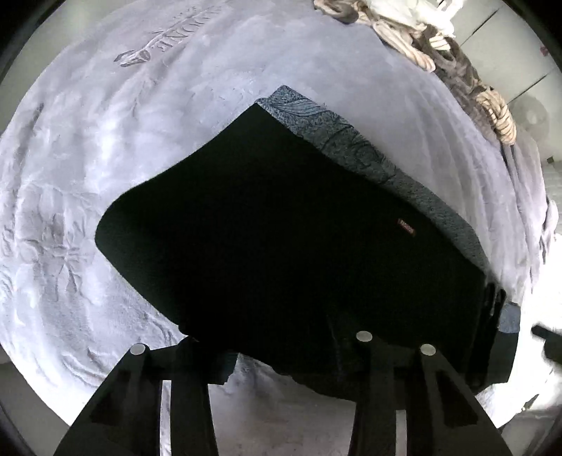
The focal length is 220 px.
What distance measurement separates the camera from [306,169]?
136 mm

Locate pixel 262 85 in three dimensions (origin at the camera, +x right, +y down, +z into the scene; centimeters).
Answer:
(-1.7, -13.5, 15.8)

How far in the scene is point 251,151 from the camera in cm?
13.1

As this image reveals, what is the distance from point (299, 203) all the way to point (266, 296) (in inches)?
2.29

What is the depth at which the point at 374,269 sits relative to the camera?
136mm

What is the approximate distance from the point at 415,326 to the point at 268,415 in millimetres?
125

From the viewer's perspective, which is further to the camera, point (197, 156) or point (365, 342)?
point (197, 156)

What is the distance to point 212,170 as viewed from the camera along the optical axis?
123mm

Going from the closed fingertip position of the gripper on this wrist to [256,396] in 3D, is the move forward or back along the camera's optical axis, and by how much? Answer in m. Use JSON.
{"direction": "back", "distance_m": 0.027}

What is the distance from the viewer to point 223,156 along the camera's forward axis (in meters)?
0.13

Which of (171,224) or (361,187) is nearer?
(171,224)

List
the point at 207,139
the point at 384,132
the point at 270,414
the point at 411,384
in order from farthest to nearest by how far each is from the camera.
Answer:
the point at 384,132 → the point at 207,139 → the point at 270,414 → the point at 411,384

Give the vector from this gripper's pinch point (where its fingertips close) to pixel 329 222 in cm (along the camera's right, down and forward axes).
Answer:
(3.0, -4.5, 0.3)

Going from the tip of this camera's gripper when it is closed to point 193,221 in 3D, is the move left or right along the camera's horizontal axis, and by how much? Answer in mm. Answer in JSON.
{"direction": "left", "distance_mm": 48}

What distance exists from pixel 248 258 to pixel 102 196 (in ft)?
0.36

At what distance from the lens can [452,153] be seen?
0.747 ft

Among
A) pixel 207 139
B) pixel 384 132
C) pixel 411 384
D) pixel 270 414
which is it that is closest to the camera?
pixel 411 384

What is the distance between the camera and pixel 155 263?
9.4cm

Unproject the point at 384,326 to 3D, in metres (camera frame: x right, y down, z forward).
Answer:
(0.072, 0.062, 0.130)

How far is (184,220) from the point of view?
0.11 m

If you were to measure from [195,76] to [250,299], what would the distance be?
19.1 cm

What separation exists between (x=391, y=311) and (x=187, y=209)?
0.15m

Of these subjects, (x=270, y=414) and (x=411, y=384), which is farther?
(x=270, y=414)

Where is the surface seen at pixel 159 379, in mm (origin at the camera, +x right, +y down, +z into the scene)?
(-49, 56, 62)

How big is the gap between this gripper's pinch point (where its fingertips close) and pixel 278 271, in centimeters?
2.1

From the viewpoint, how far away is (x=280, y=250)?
122 millimetres
